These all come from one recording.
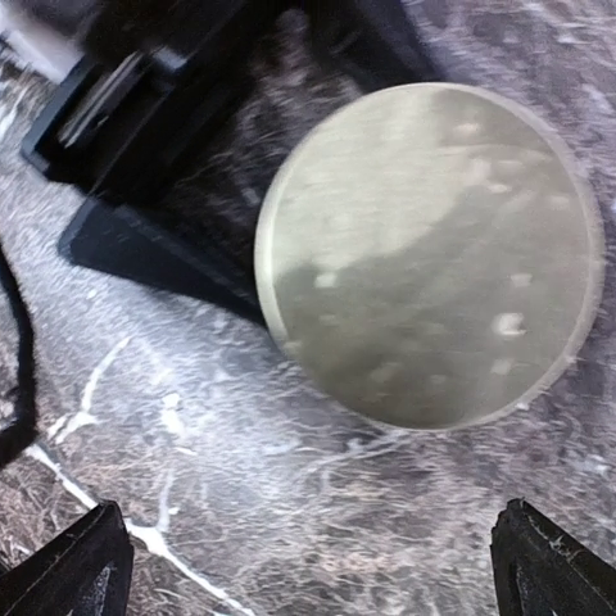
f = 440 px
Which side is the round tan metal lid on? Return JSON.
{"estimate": "right"}
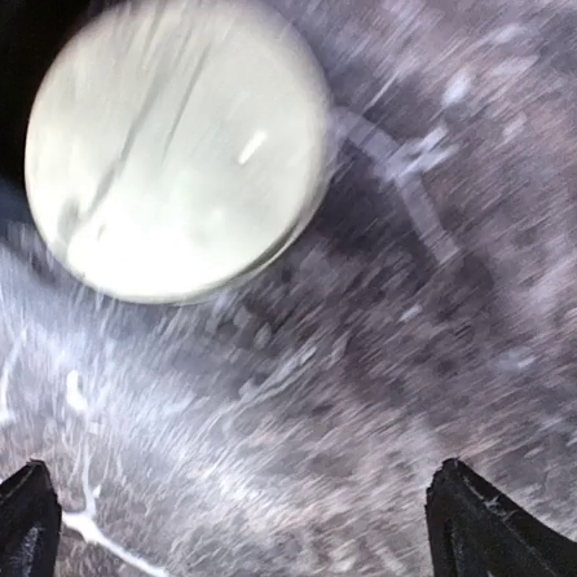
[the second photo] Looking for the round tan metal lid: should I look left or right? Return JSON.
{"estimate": "left"}
